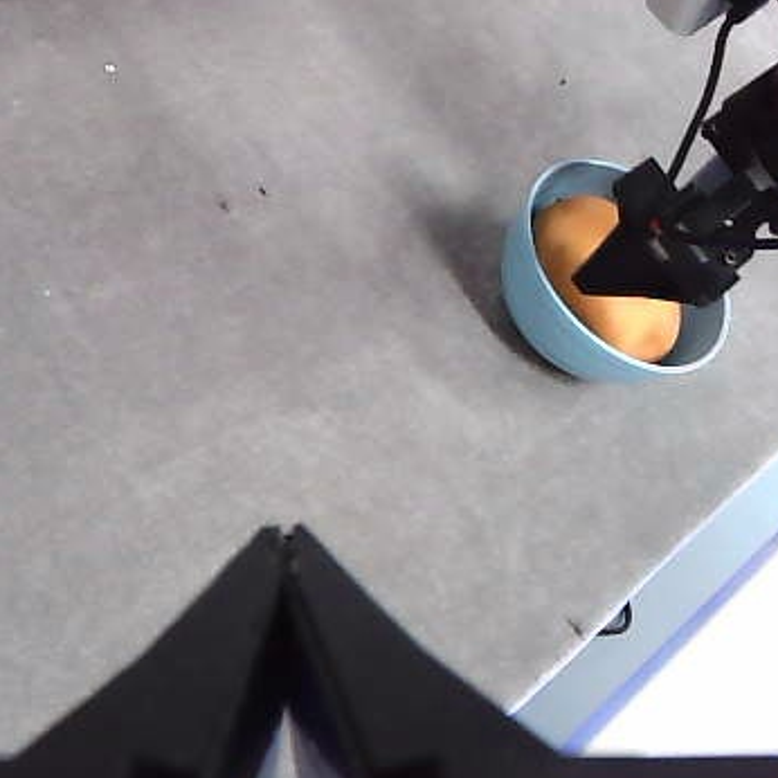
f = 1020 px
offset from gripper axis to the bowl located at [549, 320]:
4.9 in right, then 3.2 in down.
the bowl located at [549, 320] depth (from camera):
18.7 in.
